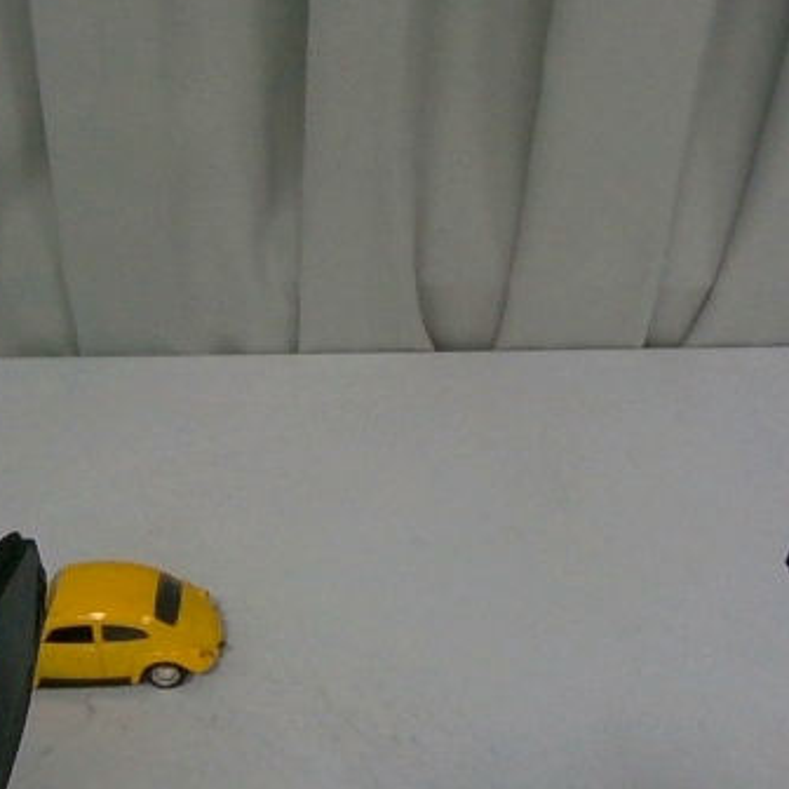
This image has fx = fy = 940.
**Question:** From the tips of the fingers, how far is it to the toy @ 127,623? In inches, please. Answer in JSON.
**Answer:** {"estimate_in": 11.9}

